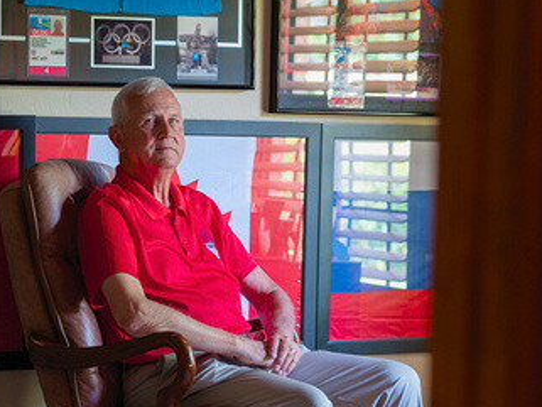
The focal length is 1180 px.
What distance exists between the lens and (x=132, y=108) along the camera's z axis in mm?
3265

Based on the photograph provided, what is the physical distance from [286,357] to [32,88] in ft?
3.58

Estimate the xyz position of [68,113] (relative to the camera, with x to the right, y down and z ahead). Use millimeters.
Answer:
(-608, -268, 3547)

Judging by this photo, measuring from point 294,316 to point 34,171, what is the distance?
99cm

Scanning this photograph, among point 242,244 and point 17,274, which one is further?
point 242,244

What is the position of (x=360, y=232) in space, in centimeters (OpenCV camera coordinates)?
(30, 10, 396)

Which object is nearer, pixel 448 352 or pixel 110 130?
pixel 448 352

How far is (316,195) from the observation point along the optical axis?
3.89 metres

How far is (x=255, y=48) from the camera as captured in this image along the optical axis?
379cm

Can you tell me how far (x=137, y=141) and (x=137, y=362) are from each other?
619mm

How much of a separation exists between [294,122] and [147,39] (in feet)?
1.85

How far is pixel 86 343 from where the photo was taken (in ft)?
10.0

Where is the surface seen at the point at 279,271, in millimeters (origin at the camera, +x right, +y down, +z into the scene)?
(28, 221, 3836)

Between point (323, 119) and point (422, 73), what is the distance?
0.41 m

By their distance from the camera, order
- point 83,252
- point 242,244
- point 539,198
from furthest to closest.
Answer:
point 242,244
point 83,252
point 539,198

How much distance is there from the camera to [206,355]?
313cm

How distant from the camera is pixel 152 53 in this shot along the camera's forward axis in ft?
11.9

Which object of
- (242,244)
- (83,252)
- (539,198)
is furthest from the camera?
(242,244)

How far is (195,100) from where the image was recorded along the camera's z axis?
3.72 meters

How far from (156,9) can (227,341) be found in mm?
1099

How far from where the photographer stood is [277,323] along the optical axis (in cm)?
340

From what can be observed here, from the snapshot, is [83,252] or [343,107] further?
[343,107]

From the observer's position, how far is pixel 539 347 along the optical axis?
0.78 metres
